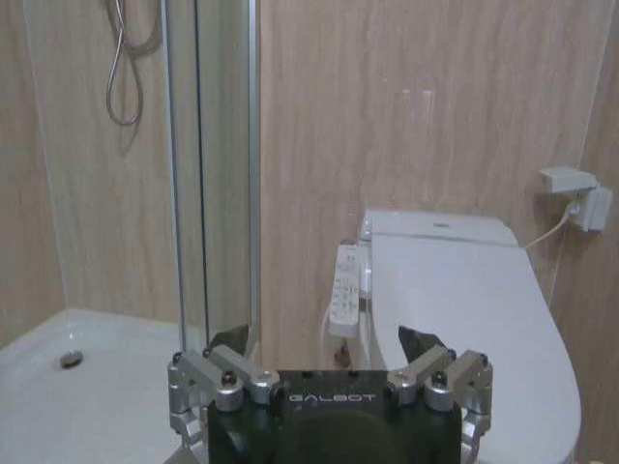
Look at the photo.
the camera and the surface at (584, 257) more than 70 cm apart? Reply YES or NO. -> YES
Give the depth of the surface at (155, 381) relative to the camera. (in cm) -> 115.9 cm
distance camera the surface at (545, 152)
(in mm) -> 1024 mm
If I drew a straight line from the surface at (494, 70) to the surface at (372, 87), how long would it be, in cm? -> 38.2 cm
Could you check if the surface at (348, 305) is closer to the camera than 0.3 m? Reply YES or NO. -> NO
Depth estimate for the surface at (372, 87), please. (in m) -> 1.045 m
